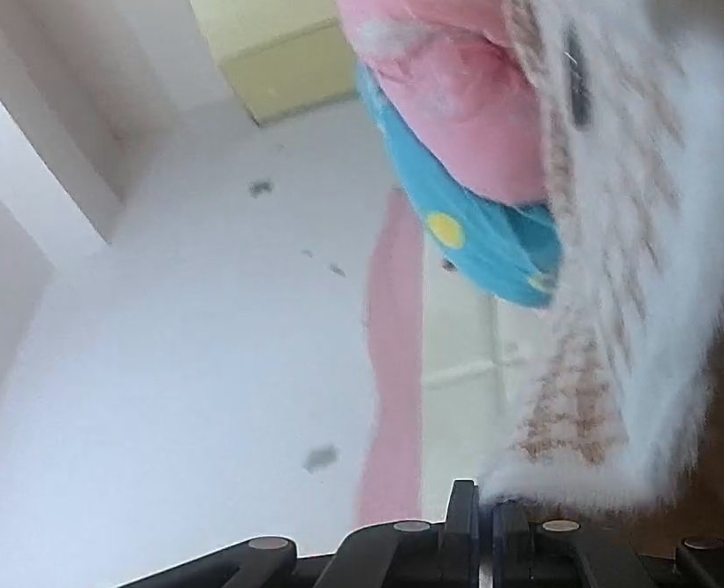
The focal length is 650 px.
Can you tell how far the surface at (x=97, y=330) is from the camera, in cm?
Somewhere near 227.1 centimetres.
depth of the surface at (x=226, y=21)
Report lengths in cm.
It's roughly 221.4 centimetres from the lens.
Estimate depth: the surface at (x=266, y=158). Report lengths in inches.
Looks like 96.4 inches.
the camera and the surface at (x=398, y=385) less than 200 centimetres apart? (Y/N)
Y
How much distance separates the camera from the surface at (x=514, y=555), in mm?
The depth is 90 millimetres.
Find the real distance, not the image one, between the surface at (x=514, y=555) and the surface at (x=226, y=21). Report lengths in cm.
It comes to 240.8 centimetres.
